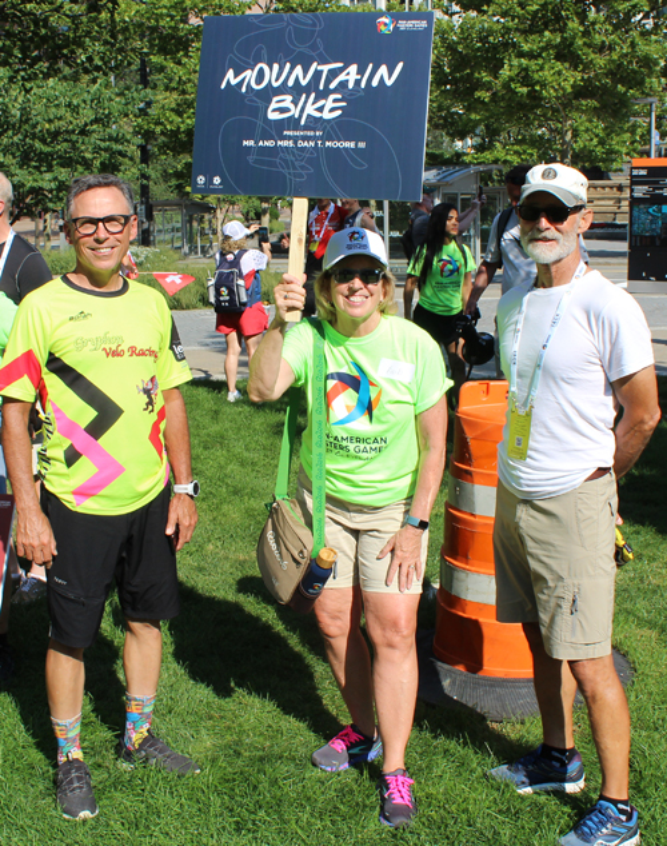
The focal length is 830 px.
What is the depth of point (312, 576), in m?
2.980
